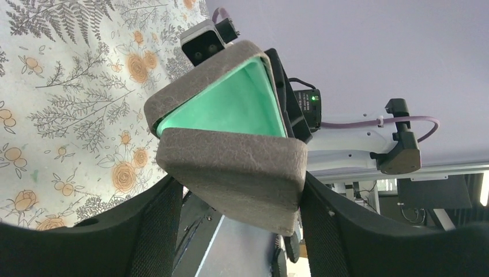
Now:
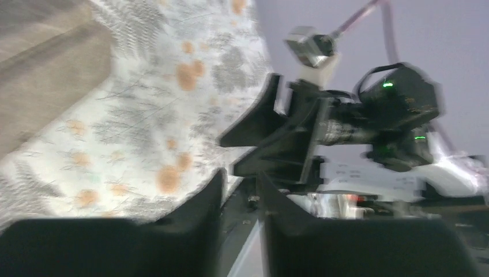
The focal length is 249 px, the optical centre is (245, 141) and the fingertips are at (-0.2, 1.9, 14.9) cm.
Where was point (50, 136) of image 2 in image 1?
out of view
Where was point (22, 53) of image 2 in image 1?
out of view
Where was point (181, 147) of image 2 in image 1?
[137, 142]
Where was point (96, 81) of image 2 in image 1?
[33, 67]
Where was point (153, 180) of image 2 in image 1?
[109, 178]
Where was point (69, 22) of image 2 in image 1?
out of view
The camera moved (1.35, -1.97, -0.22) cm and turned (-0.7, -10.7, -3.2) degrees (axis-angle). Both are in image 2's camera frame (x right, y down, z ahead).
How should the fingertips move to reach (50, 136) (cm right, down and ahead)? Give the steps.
In image 1: out of view, so can't triangulate
Depth ≈ 24.3 cm
Right of the camera ≈ -19.4 cm
Down from the camera ≈ -0.5 cm
Offset = (right, down, depth) - fingertips = (-19.4, -0.5, 24.3) - (-0.2, 1.9, 14.9) = (-19.2, -2.4, 9.4) cm
Between the fingers? no
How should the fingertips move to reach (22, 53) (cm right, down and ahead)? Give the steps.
In image 1: out of view, so can't triangulate
Depth ≈ 19.1 cm
Right of the camera ≈ -17.4 cm
Down from the camera ≈ -6.8 cm
Offset = (right, down, depth) - fingertips = (-17.4, -6.8, 19.1) - (-0.2, 1.9, 14.9) = (-17.2, -8.7, 4.2) cm
Between the fingers? no
